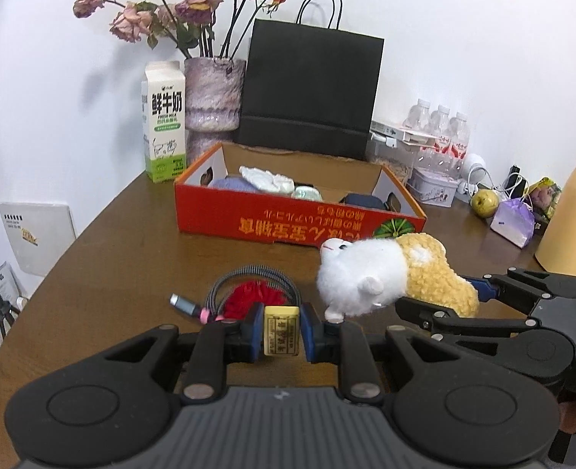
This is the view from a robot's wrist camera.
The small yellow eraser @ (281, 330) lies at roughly 13.5 centimetres from the camera.
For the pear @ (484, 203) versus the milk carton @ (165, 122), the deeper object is the pear.
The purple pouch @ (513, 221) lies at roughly 47.0 centimetres from the camera.
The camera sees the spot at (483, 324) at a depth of 13.2 centimetres.
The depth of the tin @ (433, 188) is 56.0 centimetres.
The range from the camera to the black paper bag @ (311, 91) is 48.1 centimetres.
